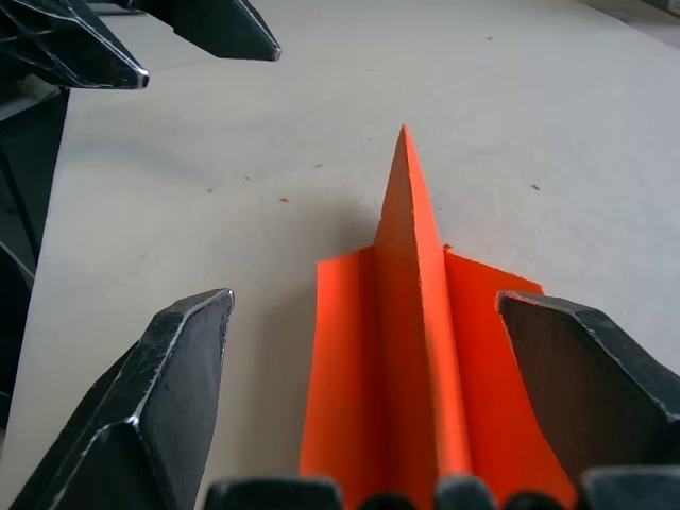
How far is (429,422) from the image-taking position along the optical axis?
0.299 ft

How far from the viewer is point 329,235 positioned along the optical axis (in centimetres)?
17.9

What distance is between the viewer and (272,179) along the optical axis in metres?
0.206

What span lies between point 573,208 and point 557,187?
14 millimetres

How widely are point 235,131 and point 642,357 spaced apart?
0.219m

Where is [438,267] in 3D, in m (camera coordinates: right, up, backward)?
(0.030, -0.004, -0.126)

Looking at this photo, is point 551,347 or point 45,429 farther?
point 45,429

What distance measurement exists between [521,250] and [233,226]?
12.1 centimetres

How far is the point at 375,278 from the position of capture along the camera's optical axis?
0.154 meters

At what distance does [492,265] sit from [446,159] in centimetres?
6.7

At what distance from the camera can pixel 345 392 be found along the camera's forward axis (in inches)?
4.93

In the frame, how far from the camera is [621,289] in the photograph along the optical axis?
0.144 meters

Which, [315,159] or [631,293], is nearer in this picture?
[631,293]

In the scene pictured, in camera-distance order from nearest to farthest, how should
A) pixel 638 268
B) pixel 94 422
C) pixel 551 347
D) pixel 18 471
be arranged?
1. pixel 94 422
2. pixel 551 347
3. pixel 18 471
4. pixel 638 268

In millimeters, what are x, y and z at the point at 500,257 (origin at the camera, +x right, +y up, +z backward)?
(62, -2, -160)

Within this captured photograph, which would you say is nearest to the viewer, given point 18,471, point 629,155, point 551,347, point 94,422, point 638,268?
point 94,422

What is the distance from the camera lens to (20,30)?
0.124m

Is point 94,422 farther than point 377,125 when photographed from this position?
No

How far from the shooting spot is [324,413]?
0.121m

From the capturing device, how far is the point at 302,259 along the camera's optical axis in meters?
0.170

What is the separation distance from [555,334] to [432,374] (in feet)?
0.094

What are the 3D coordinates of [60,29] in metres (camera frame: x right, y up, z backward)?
(-0.083, 0.066, -0.121)
